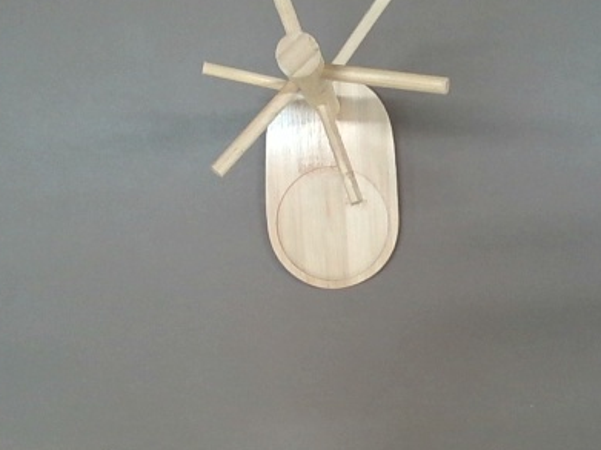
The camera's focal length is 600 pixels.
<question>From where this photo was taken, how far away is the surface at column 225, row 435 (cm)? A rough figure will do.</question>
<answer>The depth is 67 cm.</answer>
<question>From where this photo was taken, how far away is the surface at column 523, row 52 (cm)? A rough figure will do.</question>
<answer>The depth is 60 cm.</answer>
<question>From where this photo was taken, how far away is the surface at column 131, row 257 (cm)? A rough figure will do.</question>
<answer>The depth is 66 cm.</answer>
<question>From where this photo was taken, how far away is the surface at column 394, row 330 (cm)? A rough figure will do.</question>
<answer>The depth is 64 cm.</answer>
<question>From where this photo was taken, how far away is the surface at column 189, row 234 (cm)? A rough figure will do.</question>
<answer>The depth is 65 cm.</answer>
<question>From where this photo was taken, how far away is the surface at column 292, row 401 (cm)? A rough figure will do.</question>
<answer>The depth is 66 cm.</answer>
